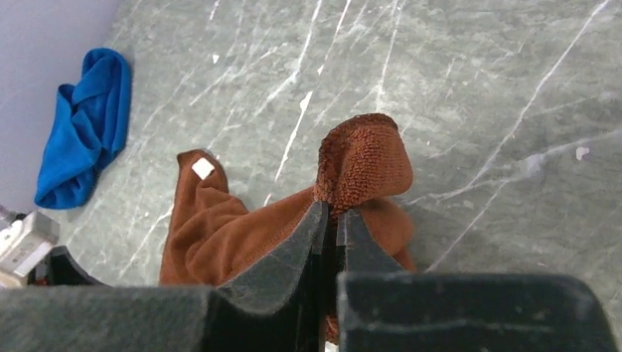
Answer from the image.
depth of the spot at pixel (569, 222)
A rough figure will do. Reply in plain English.
It's about 274 millimeters away.

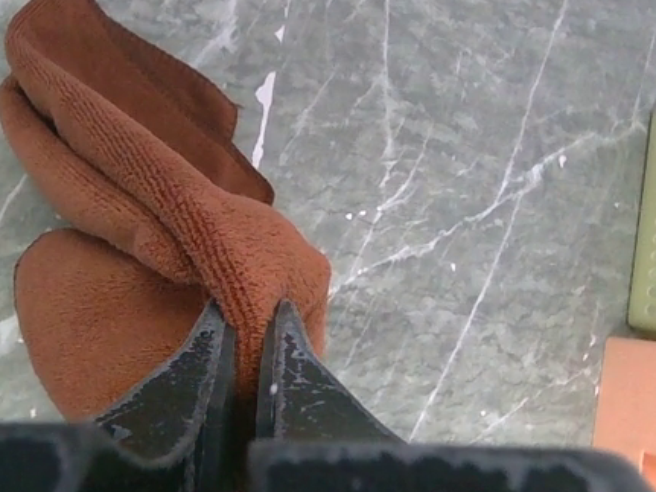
depth of the spot at pixel (291, 140)
A rough figure will do. Reply in plain English.
It's about 388 millimeters away.

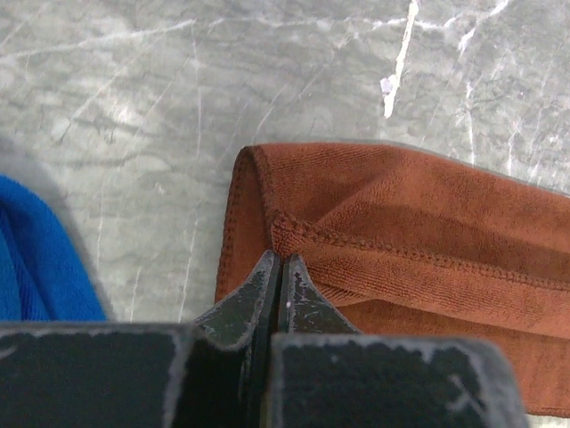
depth of the spot at pixel (194, 32)
A rough figure will do. Reply in plain English.
It's about 197 millimeters away.

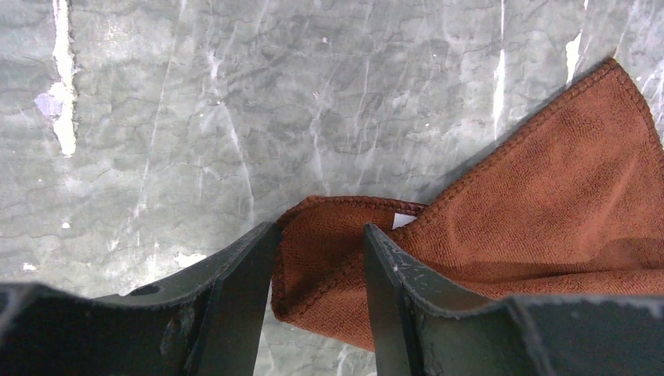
depth of the spot at pixel (249, 128)
A rough figure will do. Reply in plain English.
It's about 142 millimeters away.

